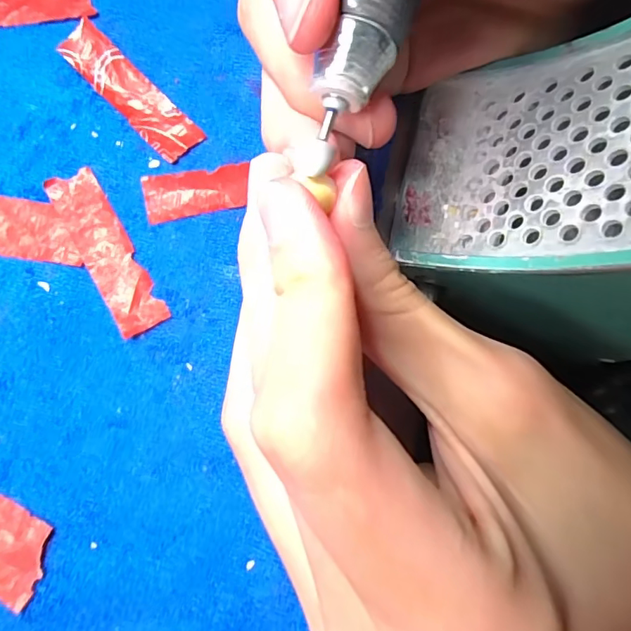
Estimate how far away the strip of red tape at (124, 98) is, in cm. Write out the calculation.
Edges: (70, 33), (188, 151)
Real size ≈ 5.8 cm
Apparent size = √((188 − 70)² + (151 − 33)²) = 167 px
Focal length ≈ 500 px
Depth = focal length × real size ÷ apparent size = 500 × 5.8 ÷ 167 = 17.4 cm
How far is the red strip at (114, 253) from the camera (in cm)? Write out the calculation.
Edges: (59, 178), (145, 332)
Real size ≈ 5.6 cm
Apparent size = √((145 − 59)² + (332 − 178)²) = 176 px
Depth = focal length × real size ÷ apparent size = 500 × 5.6 ÷ 176 = 15.9 cm
